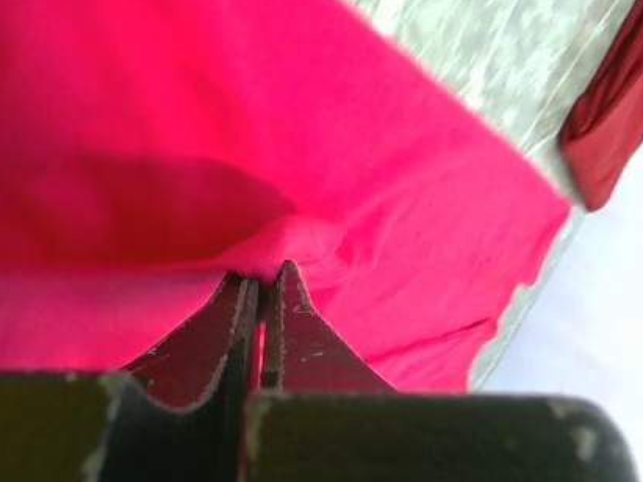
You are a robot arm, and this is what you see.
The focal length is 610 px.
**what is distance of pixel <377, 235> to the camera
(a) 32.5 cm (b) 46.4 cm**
a

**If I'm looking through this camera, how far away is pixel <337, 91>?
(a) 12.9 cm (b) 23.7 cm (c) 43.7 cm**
b

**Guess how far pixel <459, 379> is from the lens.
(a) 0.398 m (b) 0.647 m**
b

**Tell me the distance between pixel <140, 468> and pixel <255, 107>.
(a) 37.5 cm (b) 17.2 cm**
b

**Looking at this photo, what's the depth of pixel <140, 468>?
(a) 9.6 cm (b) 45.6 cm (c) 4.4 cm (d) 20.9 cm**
c

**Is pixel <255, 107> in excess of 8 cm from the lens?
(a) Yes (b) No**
a

